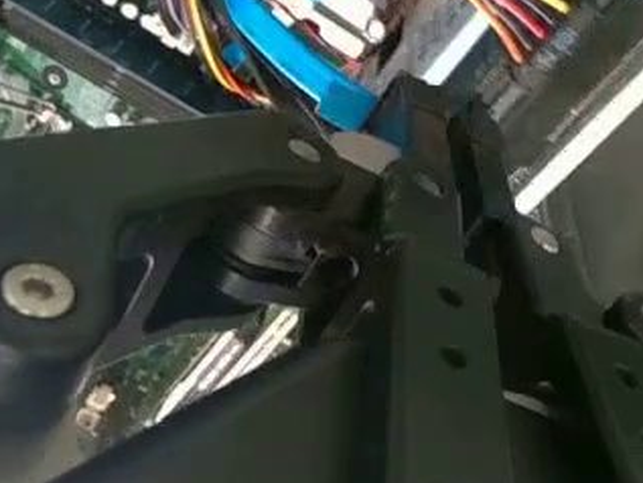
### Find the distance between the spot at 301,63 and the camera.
~6.2 in

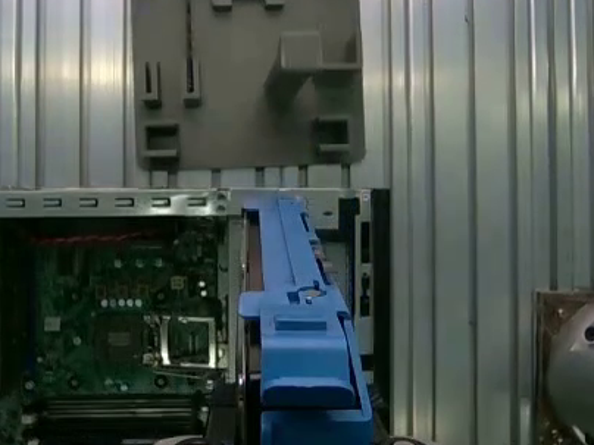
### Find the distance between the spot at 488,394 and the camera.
~22.3 in

